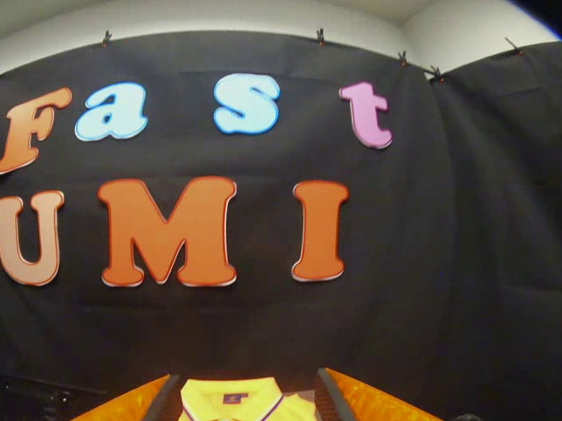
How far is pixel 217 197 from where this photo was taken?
31.84 inches

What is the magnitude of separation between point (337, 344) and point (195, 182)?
76.9cm

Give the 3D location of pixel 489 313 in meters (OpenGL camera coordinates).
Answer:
(0.798, -0.376, -0.791)

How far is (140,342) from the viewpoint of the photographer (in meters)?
0.717

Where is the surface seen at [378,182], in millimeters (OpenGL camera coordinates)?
(340, 122, -964)

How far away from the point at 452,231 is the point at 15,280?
1.647 m

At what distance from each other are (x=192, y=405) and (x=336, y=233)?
70.5cm

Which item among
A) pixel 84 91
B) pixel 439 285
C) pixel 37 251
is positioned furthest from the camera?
pixel 439 285

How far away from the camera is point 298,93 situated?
0.957 metres

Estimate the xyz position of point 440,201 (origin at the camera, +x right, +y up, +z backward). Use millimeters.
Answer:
(626, 68, -1007)

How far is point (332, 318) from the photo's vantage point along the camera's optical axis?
2.870ft

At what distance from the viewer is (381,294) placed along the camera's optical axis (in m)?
0.930

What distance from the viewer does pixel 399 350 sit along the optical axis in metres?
0.920

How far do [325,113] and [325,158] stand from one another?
19.7 cm

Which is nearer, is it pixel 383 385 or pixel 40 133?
pixel 40 133

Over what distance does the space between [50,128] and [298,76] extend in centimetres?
92.4

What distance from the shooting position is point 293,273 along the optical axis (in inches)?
33.54

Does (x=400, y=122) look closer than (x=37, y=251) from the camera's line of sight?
No

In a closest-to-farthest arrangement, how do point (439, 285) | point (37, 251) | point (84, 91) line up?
point (37, 251), point (84, 91), point (439, 285)

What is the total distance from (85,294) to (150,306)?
0.732 feet

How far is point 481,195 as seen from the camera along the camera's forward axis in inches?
35.48

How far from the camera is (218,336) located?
2.544 ft
